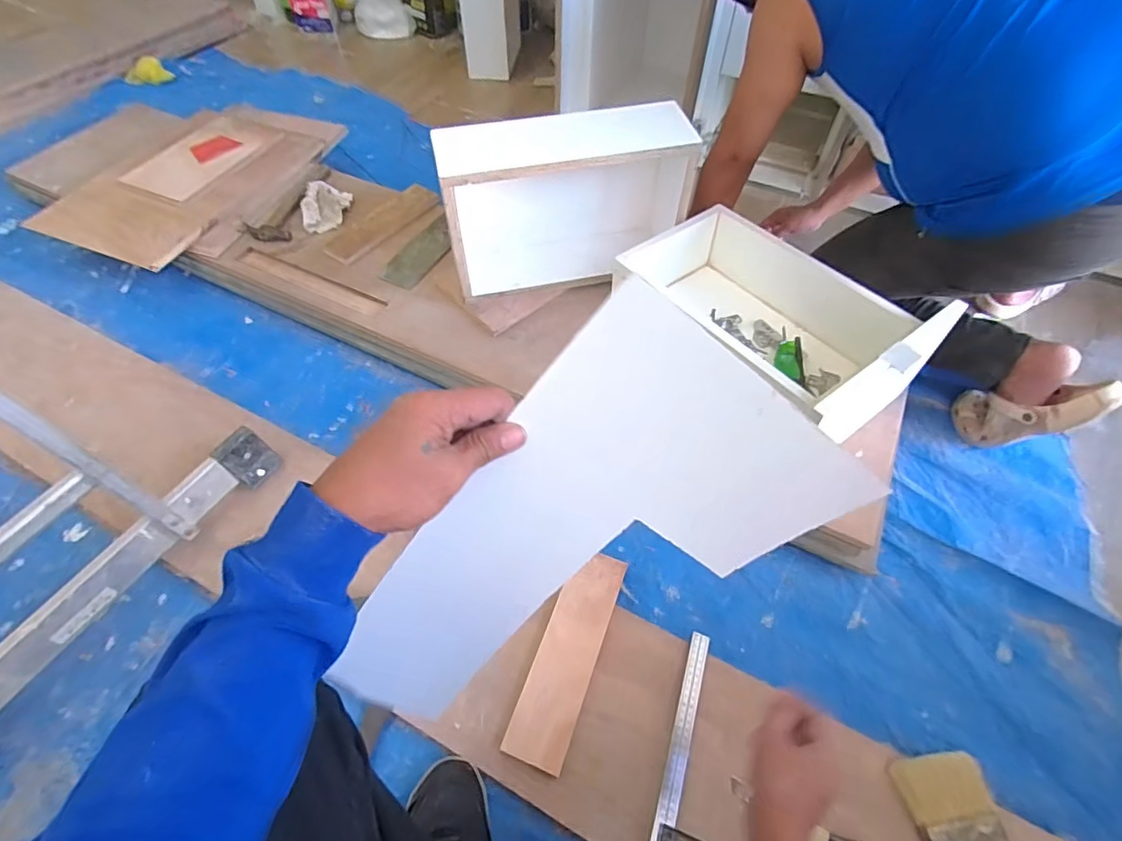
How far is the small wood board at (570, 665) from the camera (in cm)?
75.9
